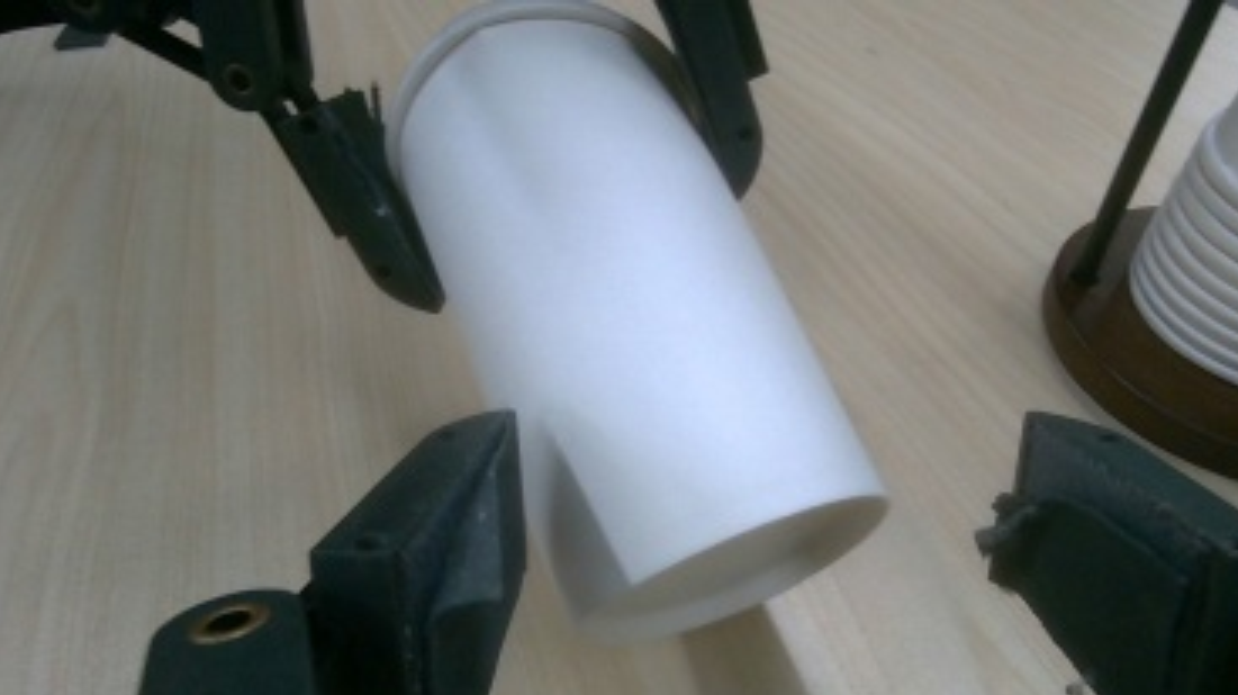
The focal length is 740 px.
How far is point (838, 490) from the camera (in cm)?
9.6
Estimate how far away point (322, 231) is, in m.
0.25
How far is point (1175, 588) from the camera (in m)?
0.07
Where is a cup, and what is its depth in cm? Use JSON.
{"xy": [703, 490], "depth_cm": 9.2}
